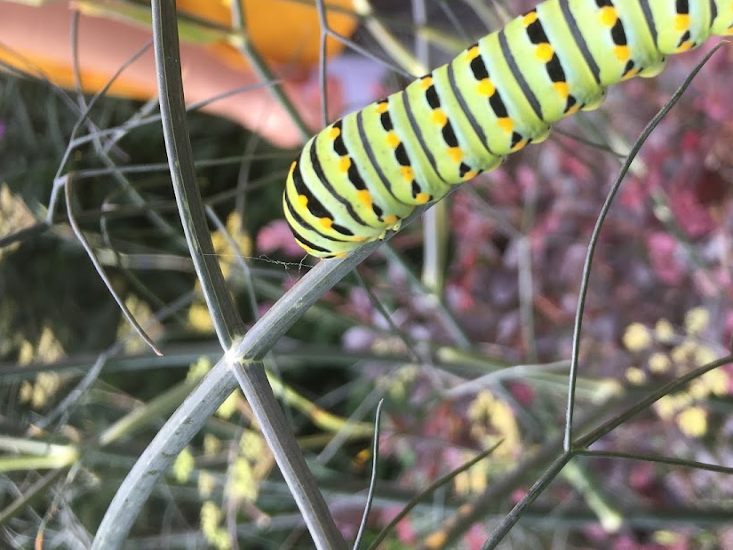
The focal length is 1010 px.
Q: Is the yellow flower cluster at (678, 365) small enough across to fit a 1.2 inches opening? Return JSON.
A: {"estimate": true}
